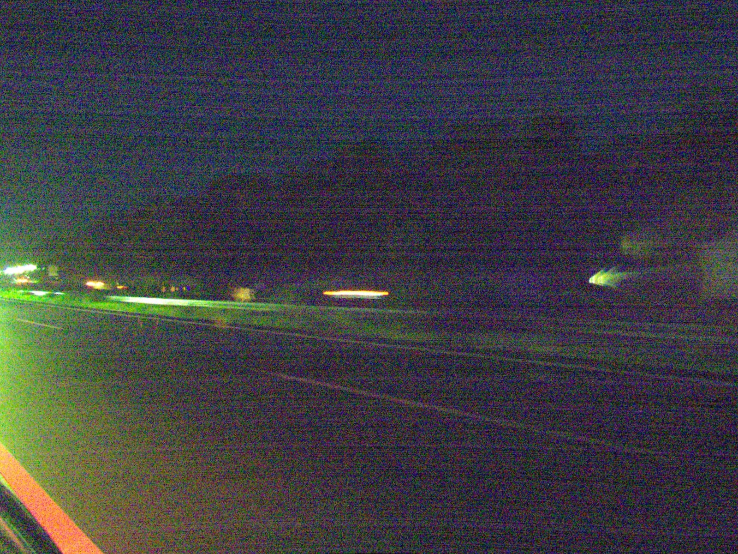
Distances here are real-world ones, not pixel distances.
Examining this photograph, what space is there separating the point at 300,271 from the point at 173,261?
34336mm

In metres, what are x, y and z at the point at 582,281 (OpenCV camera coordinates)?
(14.43, 0.30, 30.93)

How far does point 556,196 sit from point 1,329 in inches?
1320

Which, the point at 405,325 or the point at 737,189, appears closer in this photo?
the point at 405,325

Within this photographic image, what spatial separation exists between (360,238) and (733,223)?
29.8 meters

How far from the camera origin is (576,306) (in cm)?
1221

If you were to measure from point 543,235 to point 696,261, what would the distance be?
967 cm

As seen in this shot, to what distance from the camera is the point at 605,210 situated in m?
31.9

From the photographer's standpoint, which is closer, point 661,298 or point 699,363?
point 699,363

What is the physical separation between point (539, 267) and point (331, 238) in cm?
2254

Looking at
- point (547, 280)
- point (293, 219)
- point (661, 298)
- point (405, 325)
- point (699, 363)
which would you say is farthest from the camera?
point (293, 219)

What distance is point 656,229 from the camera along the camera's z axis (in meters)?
29.0

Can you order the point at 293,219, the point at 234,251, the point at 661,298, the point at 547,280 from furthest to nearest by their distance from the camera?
the point at 234,251
the point at 293,219
the point at 547,280
the point at 661,298

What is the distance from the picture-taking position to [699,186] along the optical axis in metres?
28.7

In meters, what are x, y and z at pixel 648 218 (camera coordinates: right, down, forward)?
(17.96, -3.66, 29.35)

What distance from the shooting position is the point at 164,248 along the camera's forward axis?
262ft

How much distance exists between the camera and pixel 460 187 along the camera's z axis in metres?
39.9

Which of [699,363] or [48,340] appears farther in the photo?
[48,340]

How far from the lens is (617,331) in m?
9.55

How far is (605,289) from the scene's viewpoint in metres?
29.3

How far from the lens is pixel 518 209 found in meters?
35.6

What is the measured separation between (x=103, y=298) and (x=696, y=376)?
32758 mm

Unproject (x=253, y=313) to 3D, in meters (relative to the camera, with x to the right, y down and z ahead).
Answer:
(-4.52, 1.38, 18.04)
